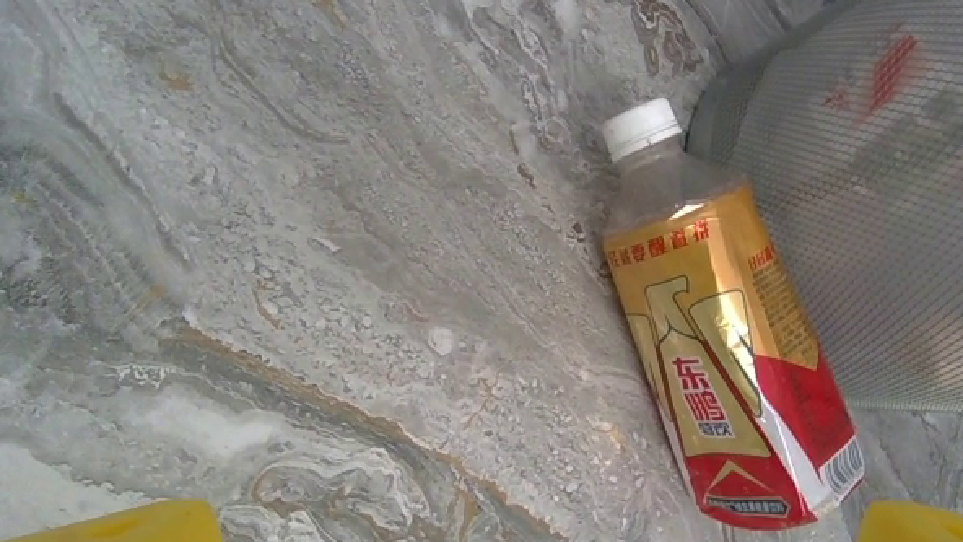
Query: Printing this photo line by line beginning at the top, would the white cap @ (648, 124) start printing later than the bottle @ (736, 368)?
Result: No.
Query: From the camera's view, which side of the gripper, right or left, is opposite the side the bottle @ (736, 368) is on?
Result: Left.
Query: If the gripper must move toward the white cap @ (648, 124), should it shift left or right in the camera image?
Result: Right.
